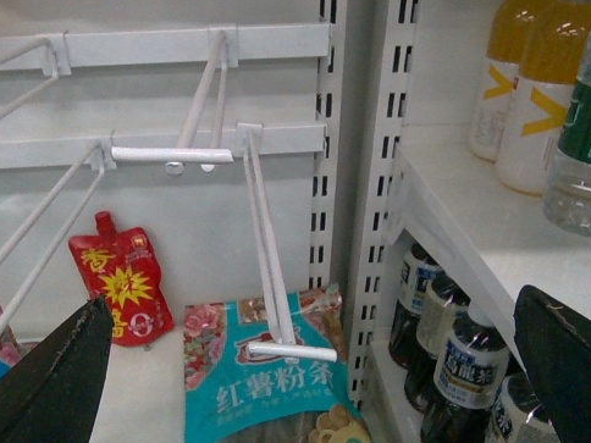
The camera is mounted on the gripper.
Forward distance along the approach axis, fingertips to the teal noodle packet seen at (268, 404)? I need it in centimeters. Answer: Along the gripper's pointing direction, the teal noodle packet seen at (268, 404) lies ahead of the fingertips by 24.7 centimeters.
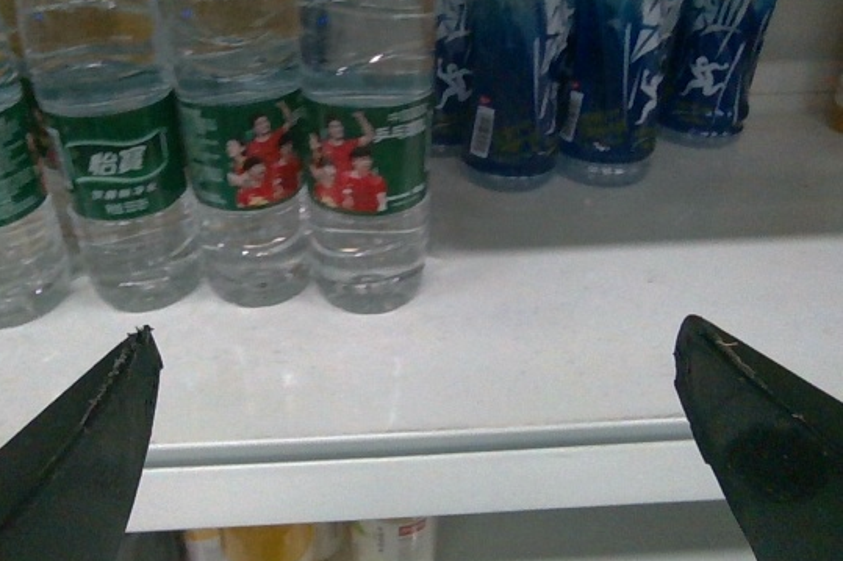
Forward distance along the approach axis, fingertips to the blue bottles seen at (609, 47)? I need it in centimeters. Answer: Along the gripper's pointing direction, the blue bottles seen at (609, 47) lies ahead of the fingertips by 33.7 centimeters.
